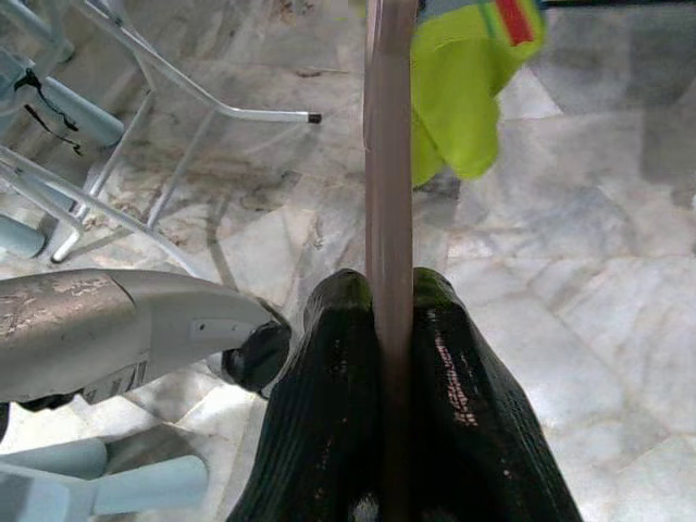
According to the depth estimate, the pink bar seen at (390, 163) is 7.6 cm from the camera.
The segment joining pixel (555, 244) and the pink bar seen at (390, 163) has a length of 77.2 cm.
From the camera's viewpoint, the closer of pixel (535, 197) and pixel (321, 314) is pixel (321, 314).
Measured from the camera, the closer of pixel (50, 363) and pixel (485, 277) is pixel (50, 363).
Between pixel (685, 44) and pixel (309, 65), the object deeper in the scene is pixel (309, 65).
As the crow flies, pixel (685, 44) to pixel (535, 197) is 42.7 cm.
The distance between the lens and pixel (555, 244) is 76.1 cm.
